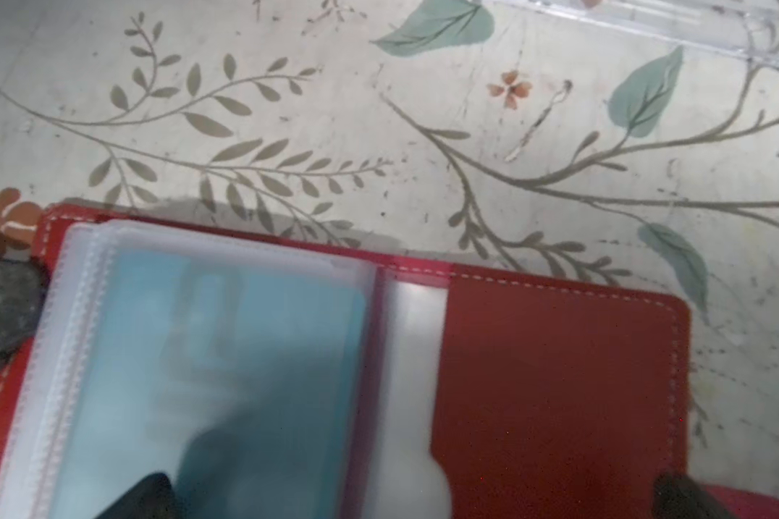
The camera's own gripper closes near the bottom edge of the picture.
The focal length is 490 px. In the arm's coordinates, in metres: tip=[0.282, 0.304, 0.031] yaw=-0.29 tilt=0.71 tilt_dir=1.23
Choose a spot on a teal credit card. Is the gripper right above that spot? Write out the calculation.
Teal credit card: at (221, 376)
Spot straight below the gripper: (412, 484)
Error right in the image ≈ -0.040 m
Error up in the image ≈ 0.022 m
Image right, in the arm's axes = (cos(yaw), sin(yaw)) = (cos(-0.29), sin(-0.29)) = (0.958, -0.286)
Image up, in the arm's axes = (-sin(yaw), cos(yaw)) = (0.286, 0.958)
Move = error right × image right + error up × image up = -0.040 × (0.958, -0.286) + 0.022 × (0.286, 0.958) = (-0.032, 0.033) m
New position = tip + move = (0.282, 0.304) + (-0.032, 0.033) = (0.250, 0.337) m
Length of the move = √((-0.032)² + 0.033²) = 0.046 m
Lined up (within 0.02 m)? 0.046 ≥ 0.02, so no
